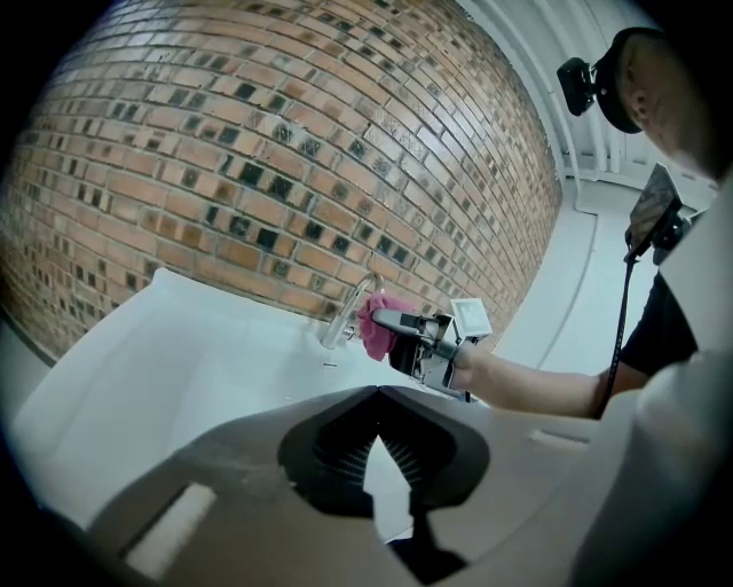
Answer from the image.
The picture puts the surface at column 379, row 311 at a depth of 279 millimetres.
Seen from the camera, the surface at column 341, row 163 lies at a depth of 366 millimetres.
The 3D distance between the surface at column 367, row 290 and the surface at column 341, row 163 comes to 367 millimetres.
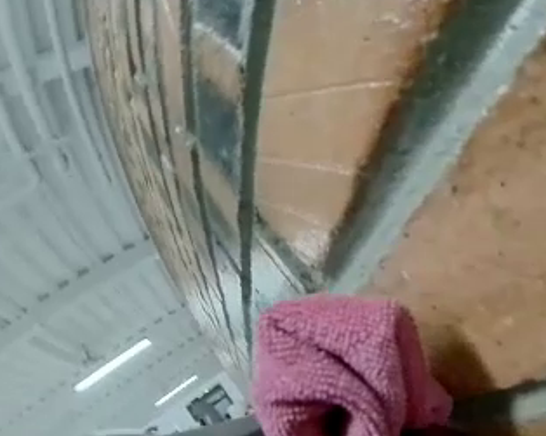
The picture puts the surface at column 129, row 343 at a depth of 3513 millimetres.
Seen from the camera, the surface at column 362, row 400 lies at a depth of 54 millimetres.
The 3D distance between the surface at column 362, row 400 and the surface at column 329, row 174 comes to 61 millimetres.
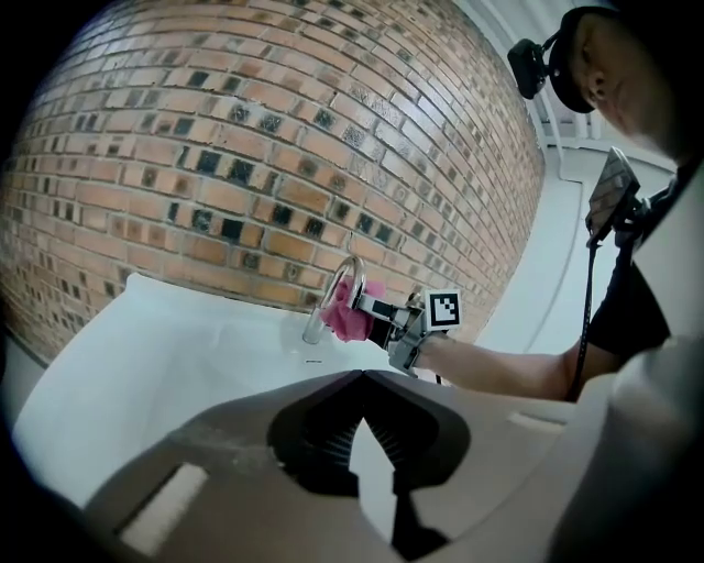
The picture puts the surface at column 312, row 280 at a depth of 435 millimetres.
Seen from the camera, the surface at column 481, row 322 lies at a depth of 1067 millimetres.
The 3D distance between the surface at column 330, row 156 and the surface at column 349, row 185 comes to 80 millimetres.
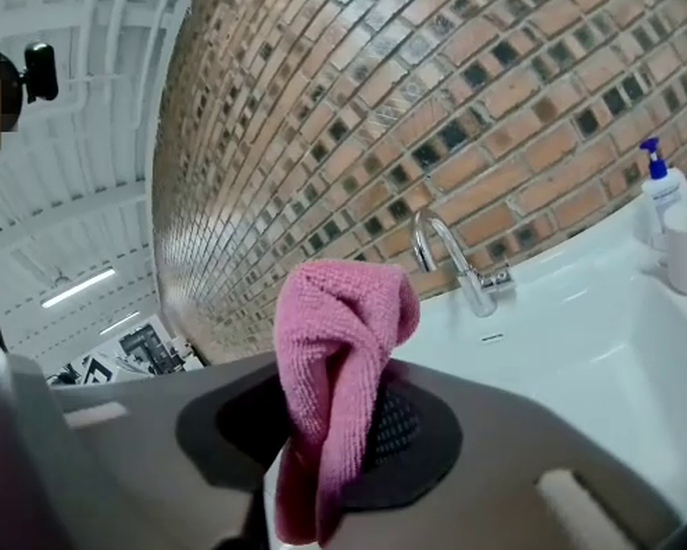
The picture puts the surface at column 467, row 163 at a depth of 348 millimetres.
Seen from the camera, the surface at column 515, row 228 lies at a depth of 357 millimetres.
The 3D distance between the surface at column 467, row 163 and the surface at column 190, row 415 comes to 488 millimetres.
